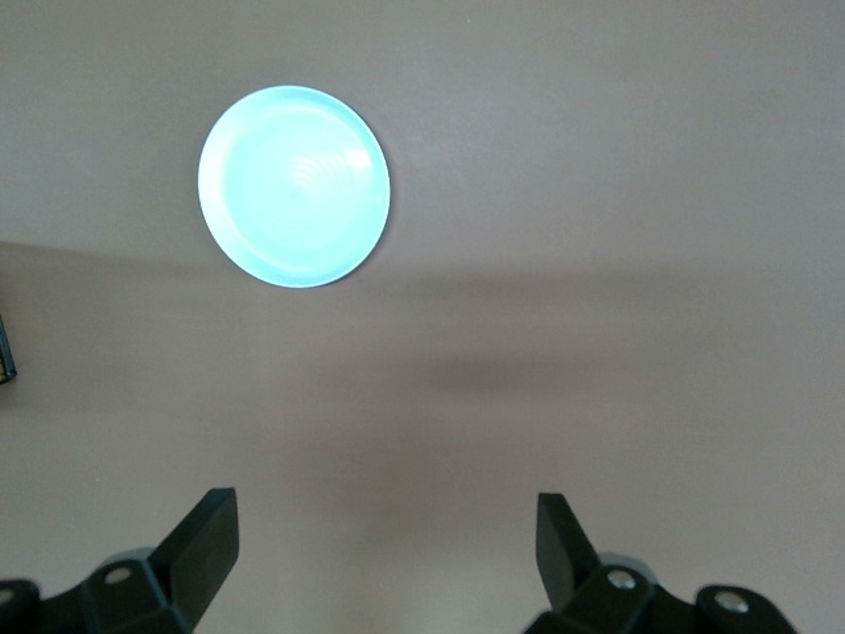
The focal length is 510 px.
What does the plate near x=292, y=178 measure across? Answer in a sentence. It's about 0.185 m across.
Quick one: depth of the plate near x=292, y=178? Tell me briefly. Depth: 0.491 m.
